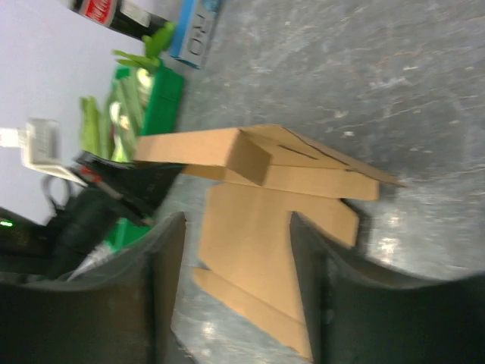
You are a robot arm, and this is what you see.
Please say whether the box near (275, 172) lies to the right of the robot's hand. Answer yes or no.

Yes.

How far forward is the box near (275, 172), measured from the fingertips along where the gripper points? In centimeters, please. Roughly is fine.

15 cm.

